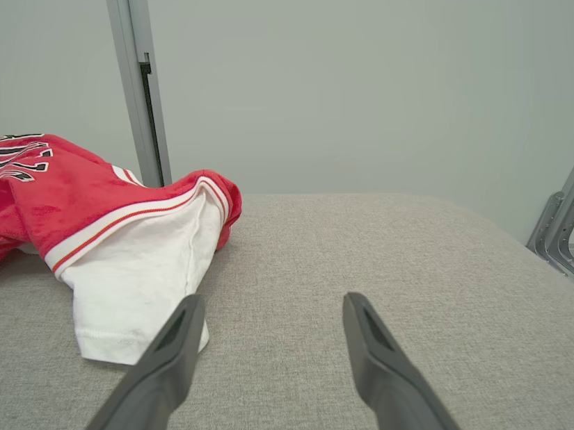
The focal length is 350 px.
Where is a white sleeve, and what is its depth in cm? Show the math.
Position in the image: (132, 277)
Edges: (78, 342), (203, 191)
Size in the image = sqrt((203 - 78)**2 + (342 - 191)**2) = 196 px
Physical size ~ 12.5 cm
Distance = focal length * physical size / size in the image = 350 * 12.5 / 196 = 22.3 cm
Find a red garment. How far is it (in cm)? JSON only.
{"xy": [33, 192], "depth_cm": 25.7}
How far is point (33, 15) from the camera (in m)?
0.58
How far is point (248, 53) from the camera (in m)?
0.64
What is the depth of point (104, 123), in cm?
69.2
